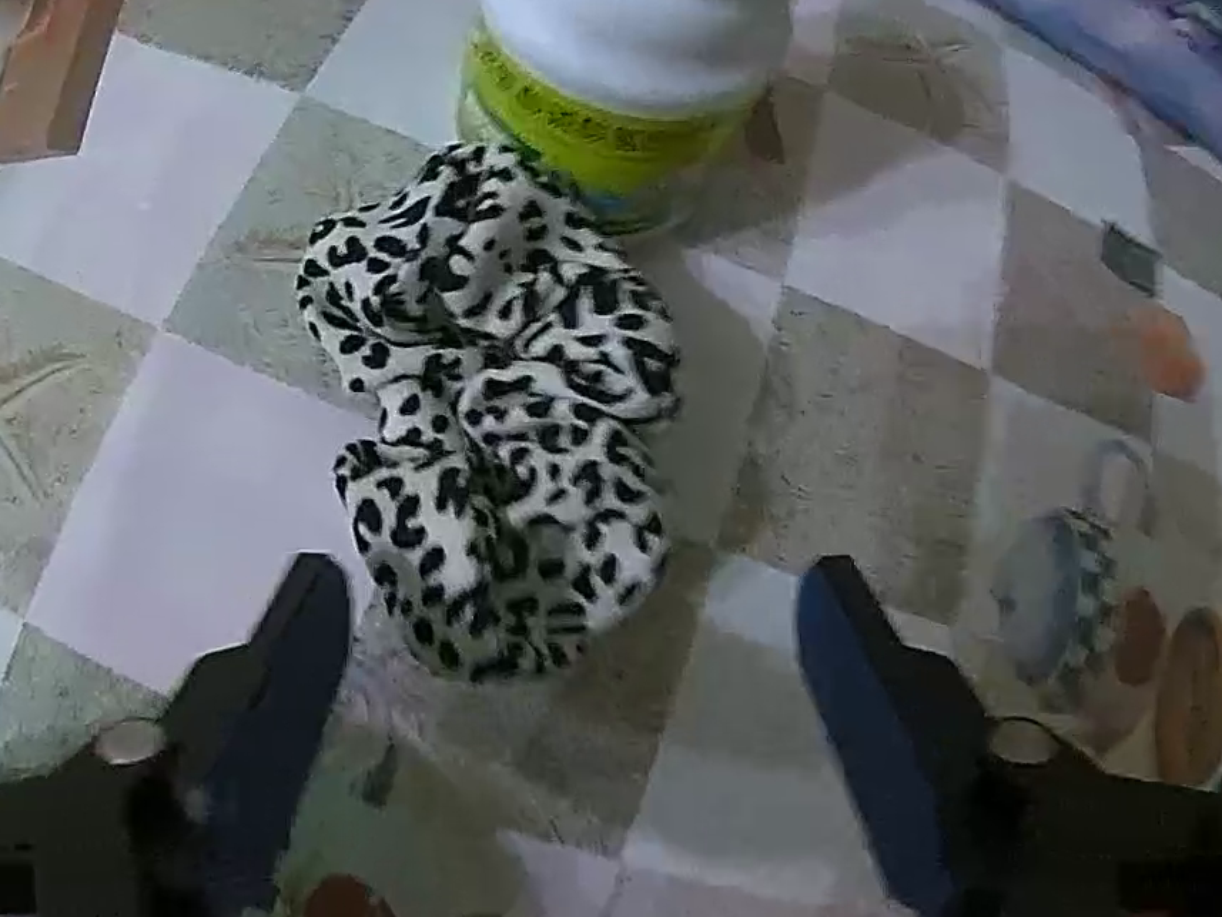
The real-world length of the black-and-white spotted scrunchie comes to approximately 9.5cm.
The black-and-white spotted scrunchie is roughly 5.3cm across.
Looking through the camera, the black-and-white spotted scrunchie is about 14.5cm away.
